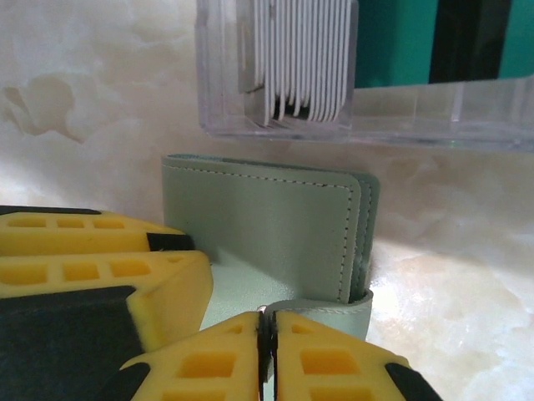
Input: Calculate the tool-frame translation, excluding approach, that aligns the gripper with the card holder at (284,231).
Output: 0.5 centimetres right, then 1.9 centimetres up
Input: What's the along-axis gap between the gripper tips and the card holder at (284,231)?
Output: 2.2 centimetres
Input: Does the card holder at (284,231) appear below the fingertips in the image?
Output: no
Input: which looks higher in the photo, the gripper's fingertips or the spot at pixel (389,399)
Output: the gripper's fingertips
